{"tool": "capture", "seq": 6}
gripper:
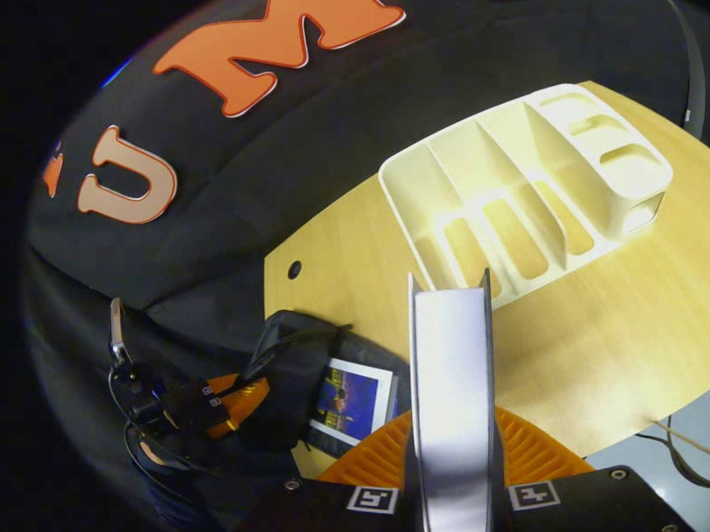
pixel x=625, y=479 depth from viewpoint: 32 mm
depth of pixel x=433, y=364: 111 mm
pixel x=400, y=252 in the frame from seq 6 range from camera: 558 mm
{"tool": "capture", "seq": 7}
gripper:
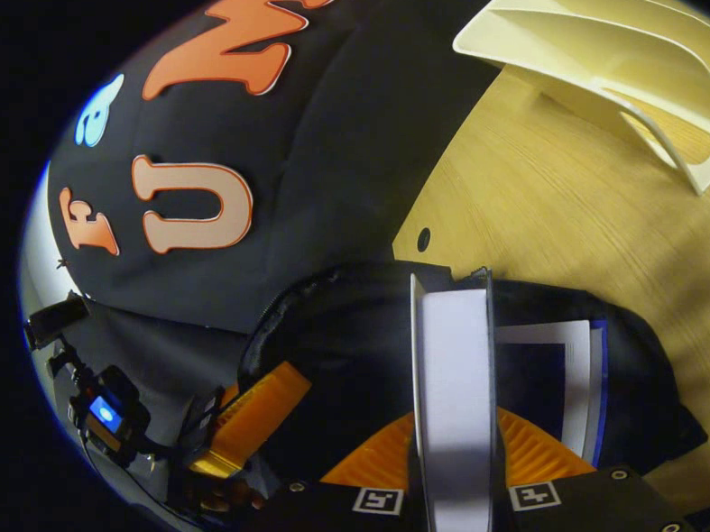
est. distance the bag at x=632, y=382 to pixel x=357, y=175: 608 mm
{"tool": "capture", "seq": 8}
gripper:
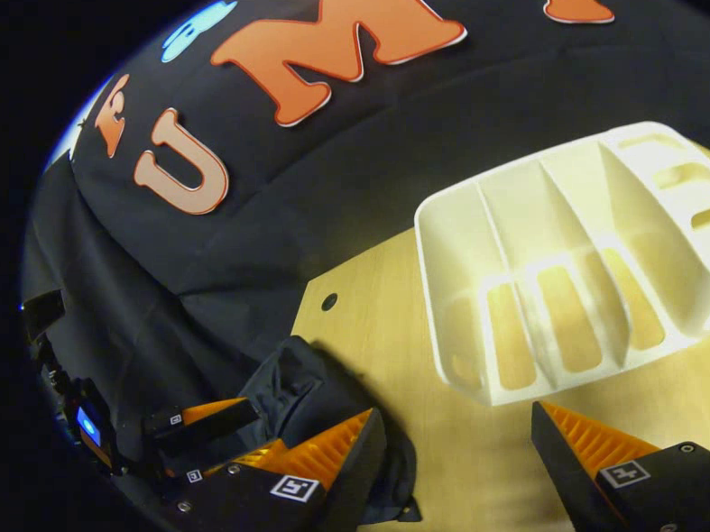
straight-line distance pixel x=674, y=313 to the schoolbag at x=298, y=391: 530 mm
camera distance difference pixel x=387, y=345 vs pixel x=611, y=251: 202 mm
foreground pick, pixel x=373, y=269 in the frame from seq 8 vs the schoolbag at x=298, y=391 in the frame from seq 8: the schoolbag at x=298, y=391 in the frame from seq 8
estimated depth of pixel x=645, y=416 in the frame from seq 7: 105 mm
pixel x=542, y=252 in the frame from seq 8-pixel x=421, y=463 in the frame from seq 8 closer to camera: pixel x=421, y=463 in the frame from seq 8
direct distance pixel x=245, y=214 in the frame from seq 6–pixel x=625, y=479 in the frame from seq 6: 813 mm
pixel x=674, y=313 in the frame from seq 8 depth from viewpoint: 158 mm
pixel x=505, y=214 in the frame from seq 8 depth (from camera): 314 mm
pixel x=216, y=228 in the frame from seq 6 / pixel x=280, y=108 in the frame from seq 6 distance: 405 mm
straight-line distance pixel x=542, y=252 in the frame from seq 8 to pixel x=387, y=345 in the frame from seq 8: 303 mm
